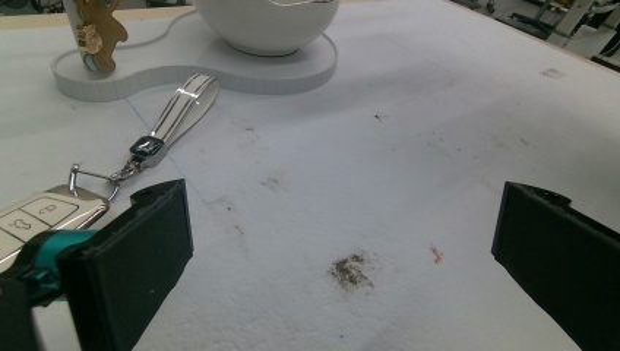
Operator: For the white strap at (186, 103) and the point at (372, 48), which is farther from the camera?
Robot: The point at (372, 48).
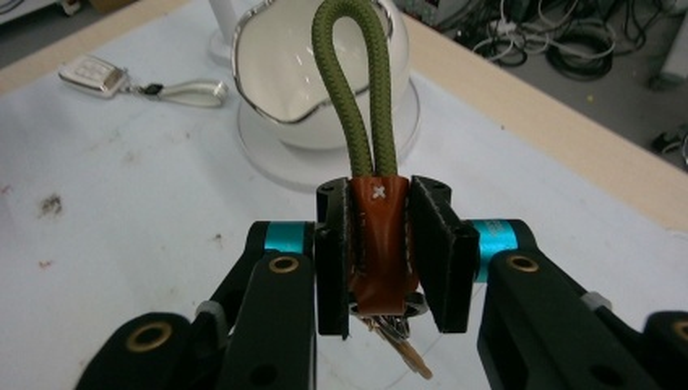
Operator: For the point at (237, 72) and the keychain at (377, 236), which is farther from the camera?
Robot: The point at (237, 72).
